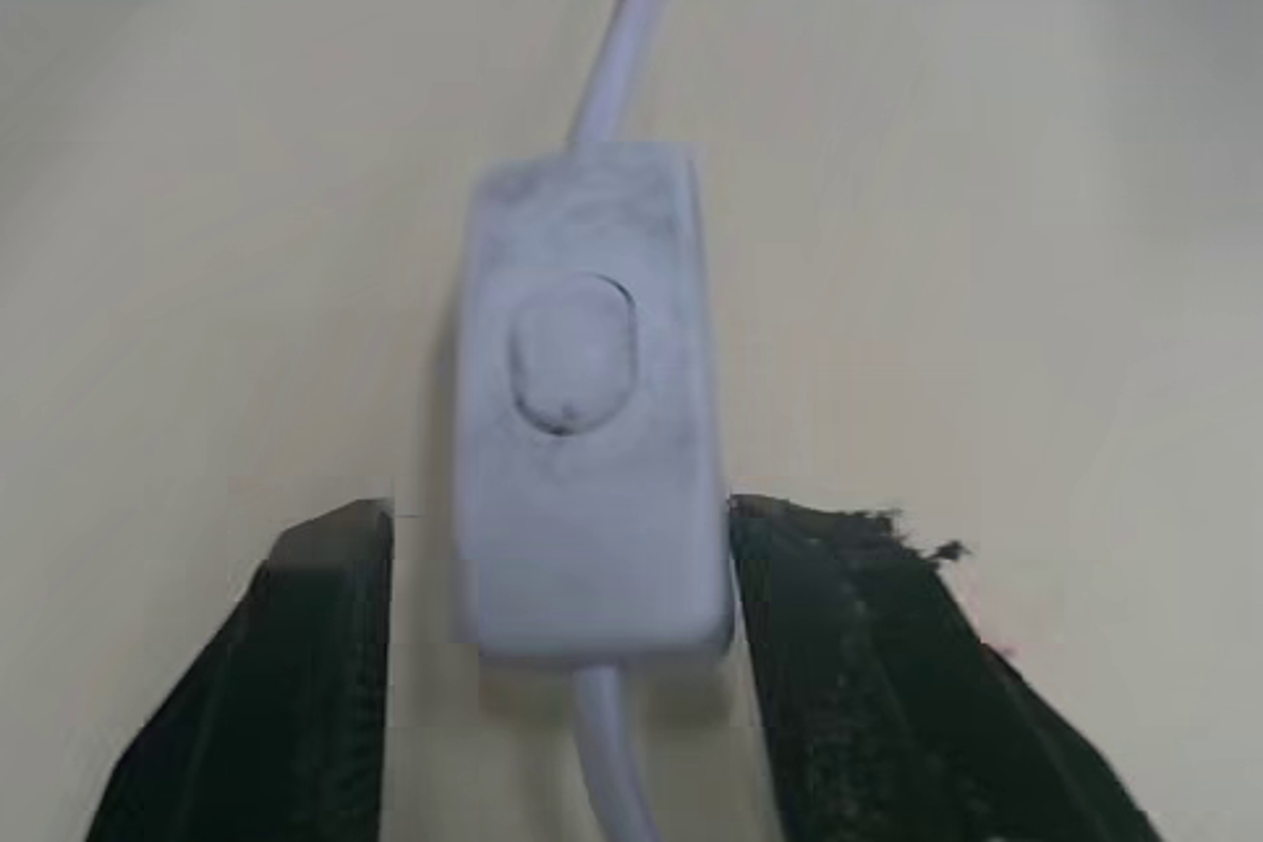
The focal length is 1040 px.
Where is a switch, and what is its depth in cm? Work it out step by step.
Location: (587, 409)
Endpoints: (511, 354), (634, 354)
Span in pixels = 634 − 511 = 123 px
Physical span ≈ 1.2 cm
Distance = focal length × physical span ÷ span in pixels = 1040 × 1.2 ÷ 123 = 10.1 cm
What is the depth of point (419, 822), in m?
0.102
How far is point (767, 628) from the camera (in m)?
0.088
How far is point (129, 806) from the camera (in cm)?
6.7
